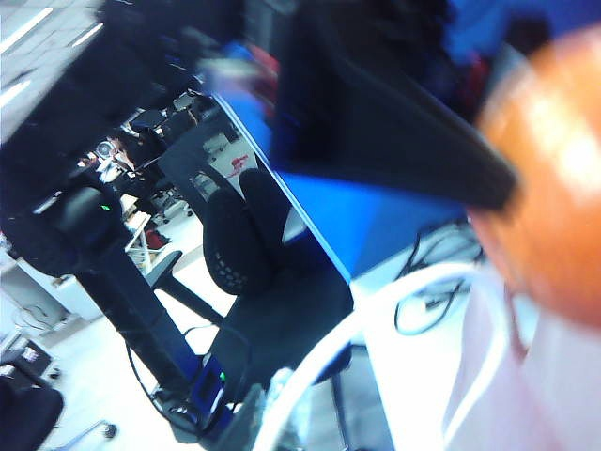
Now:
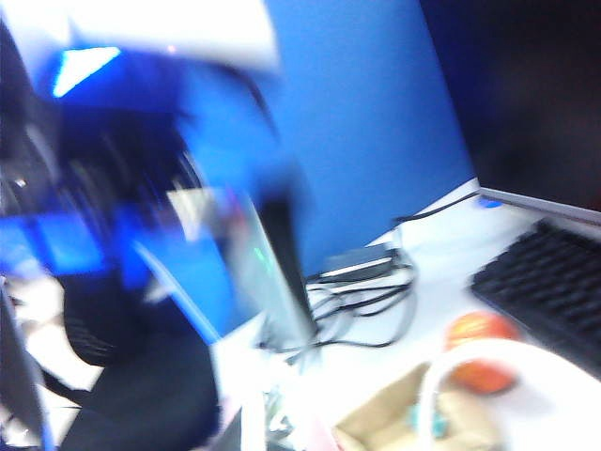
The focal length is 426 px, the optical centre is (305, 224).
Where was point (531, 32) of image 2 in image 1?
out of view
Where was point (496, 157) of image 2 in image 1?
out of view
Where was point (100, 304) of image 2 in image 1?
[234, 240]
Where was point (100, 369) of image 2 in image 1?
[234, 297]
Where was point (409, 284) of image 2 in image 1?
hidden
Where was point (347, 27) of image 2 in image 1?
out of view
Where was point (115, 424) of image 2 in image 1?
[249, 346]
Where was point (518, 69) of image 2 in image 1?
out of view
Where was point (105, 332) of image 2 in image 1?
[239, 265]
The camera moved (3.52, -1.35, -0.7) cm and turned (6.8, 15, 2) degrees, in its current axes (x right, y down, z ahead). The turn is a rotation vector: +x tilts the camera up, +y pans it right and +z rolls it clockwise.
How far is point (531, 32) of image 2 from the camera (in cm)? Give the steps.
Same point in image 1: out of view, so can't triangulate
Estimated depth: about 32.2 cm
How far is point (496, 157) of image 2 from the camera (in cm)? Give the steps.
Same point in image 1: out of view, so can't triangulate
Estimated depth: about 43.1 cm
